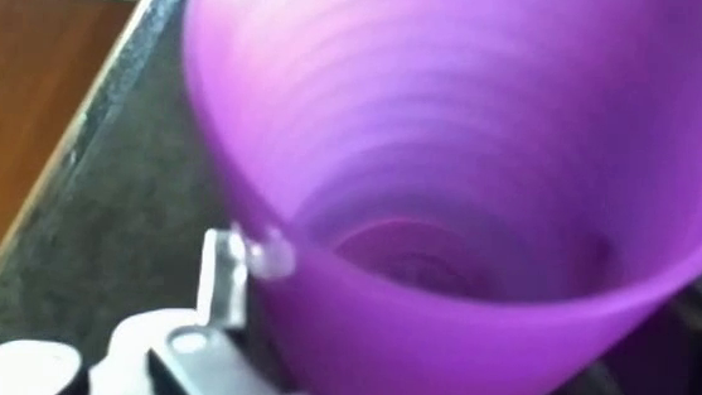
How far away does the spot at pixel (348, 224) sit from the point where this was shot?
19.2 cm.
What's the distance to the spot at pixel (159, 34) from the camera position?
23.0 cm.
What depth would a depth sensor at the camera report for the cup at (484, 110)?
16.6 cm.
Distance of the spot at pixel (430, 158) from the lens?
18.0 cm.
